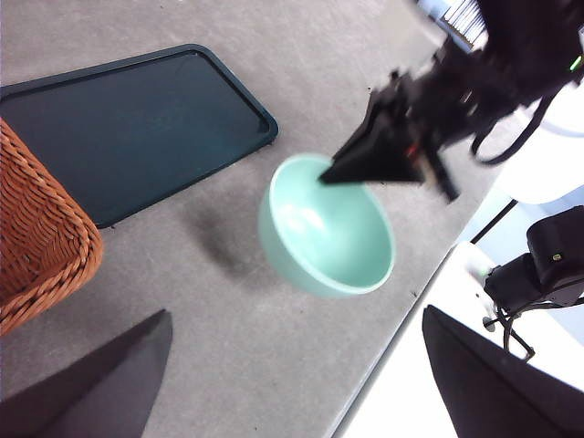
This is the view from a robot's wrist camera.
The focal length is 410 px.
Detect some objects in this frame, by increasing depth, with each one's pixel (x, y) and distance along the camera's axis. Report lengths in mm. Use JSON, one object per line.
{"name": "brown wicker basket", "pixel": [49, 247], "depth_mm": 300}
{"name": "dark green tray", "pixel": [123, 137], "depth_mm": 415}

